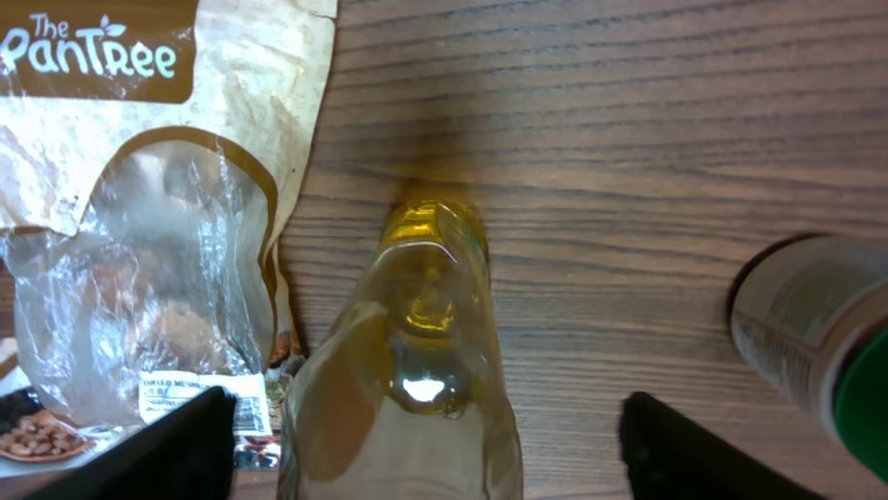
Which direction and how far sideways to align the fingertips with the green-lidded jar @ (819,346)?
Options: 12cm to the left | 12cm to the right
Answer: 12cm to the right
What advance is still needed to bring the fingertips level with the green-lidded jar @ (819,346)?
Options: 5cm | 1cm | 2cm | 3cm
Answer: 5cm
